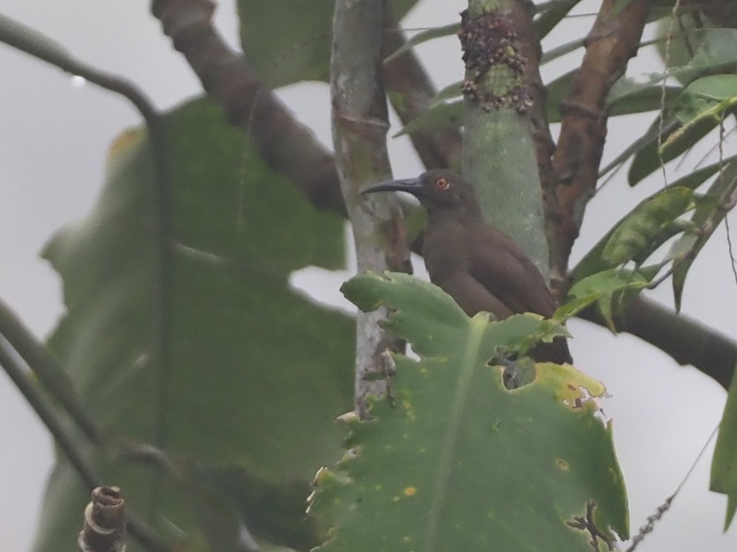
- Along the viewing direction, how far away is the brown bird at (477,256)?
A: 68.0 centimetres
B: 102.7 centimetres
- B
